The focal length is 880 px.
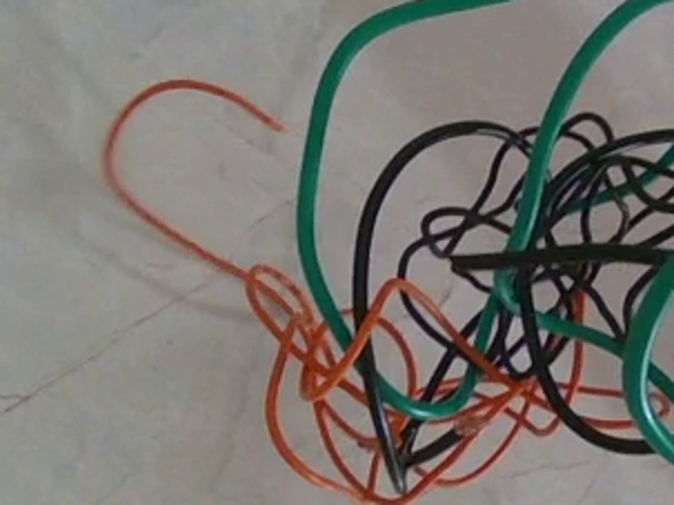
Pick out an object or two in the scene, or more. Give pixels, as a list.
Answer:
- cables (519, 285)

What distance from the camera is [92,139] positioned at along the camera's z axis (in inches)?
8.75

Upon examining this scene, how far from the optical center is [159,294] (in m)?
0.22

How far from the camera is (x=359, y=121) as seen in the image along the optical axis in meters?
0.27

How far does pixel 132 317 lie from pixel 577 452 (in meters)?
0.15

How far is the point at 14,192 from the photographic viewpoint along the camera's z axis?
8.21 inches

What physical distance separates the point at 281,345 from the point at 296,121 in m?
0.07

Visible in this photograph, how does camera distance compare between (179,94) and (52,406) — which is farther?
(179,94)

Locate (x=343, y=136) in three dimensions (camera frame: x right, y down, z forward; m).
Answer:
(0.003, -0.034, 0.266)

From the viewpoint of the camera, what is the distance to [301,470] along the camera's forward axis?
0.22 m

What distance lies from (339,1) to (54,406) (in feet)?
0.50

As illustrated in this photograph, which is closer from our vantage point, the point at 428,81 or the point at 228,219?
the point at 228,219

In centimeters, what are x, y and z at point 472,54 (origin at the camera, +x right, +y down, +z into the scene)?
(4.8, -7.0, 30.8)

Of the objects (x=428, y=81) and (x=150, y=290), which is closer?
(x=150, y=290)

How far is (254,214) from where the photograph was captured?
0.24 meters

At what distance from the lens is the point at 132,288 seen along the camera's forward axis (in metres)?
0.22

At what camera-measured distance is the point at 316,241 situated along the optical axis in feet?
0.82

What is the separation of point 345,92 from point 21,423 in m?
0.13
